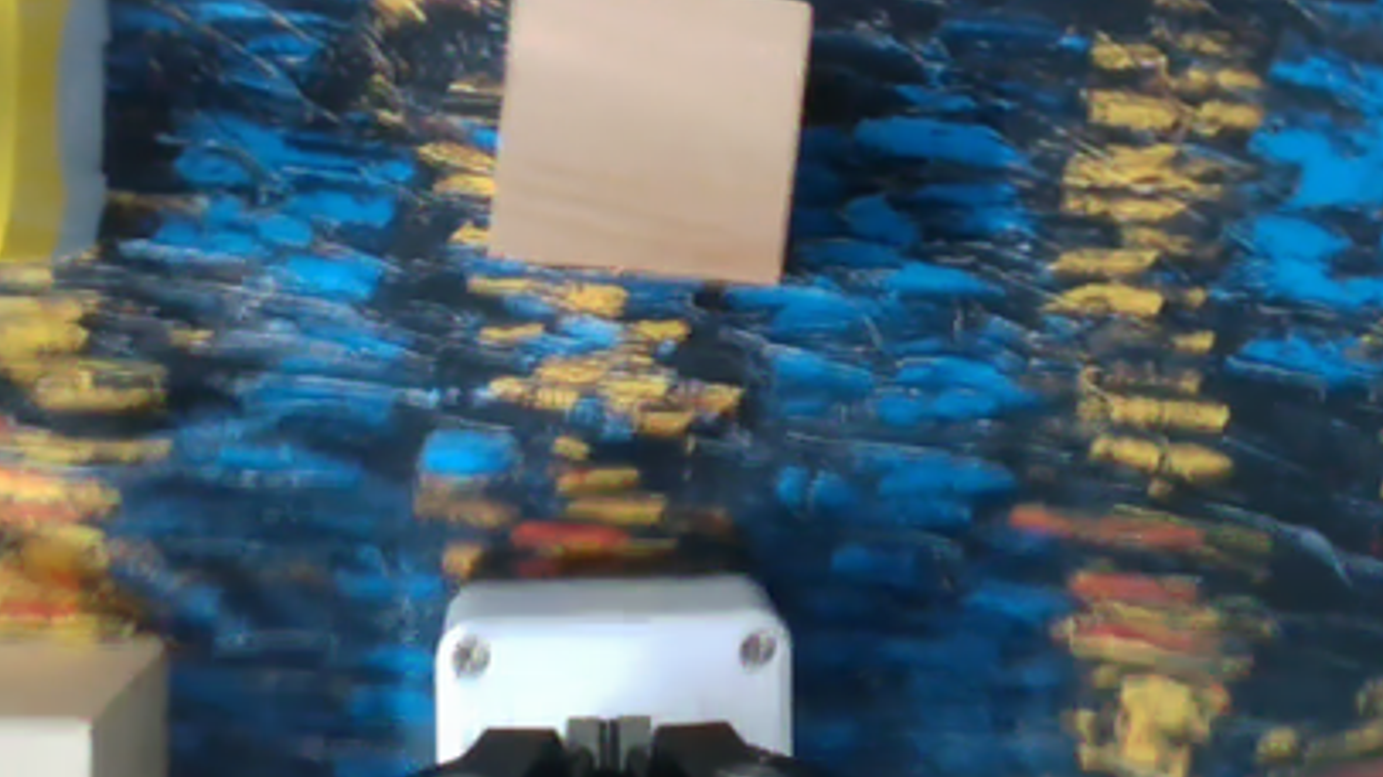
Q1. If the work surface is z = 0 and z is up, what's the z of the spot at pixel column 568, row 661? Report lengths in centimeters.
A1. ~6.6cm.

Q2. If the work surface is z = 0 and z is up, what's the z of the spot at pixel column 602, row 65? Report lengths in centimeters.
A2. ~5.8cm.

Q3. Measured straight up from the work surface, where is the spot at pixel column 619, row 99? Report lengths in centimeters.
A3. ~5.8cm.

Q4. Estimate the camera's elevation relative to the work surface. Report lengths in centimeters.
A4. ~36.9cm.

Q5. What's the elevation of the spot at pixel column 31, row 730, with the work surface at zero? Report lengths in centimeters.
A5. ~5.7cm.

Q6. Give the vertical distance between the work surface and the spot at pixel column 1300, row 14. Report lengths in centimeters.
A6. ~0.0cm.

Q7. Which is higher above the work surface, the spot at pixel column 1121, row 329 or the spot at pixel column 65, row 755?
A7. The spot at pixel column 65, row 755.

